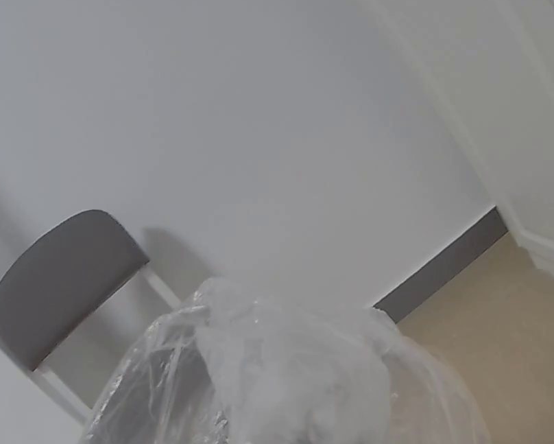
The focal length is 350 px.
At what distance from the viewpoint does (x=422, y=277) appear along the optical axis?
927 millimetres

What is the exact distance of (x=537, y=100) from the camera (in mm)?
364

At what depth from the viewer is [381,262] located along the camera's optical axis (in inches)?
36.35

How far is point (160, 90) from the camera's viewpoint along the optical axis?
0.850m

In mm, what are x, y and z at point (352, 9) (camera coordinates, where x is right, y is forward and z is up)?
(174, 803, 530)

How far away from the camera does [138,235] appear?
3.012 ft

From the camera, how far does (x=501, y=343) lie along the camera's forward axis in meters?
0.620

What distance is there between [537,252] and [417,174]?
363 millimetres

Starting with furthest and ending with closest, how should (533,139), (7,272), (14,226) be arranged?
(14,226), (7,272), (533,139)

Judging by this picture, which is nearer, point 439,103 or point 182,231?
point 439,103

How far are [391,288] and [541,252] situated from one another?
1.374 ft

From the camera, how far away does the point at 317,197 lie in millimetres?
894

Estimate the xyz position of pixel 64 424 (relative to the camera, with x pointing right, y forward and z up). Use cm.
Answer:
(-53.9, 72.7, -47.6)

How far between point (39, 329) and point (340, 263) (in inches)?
29.60

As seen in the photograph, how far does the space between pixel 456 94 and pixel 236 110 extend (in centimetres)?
51.4

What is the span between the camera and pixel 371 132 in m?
0.861

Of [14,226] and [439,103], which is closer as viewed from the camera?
[439,103]

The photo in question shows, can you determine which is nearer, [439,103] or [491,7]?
[491,7]

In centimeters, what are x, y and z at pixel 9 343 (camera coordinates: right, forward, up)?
(-61.5, 67.7, -25.4)

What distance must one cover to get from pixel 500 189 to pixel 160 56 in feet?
2.744

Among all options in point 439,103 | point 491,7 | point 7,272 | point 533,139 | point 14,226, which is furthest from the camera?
point 14,226

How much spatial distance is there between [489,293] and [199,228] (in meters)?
0.755

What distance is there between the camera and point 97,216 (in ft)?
2.599
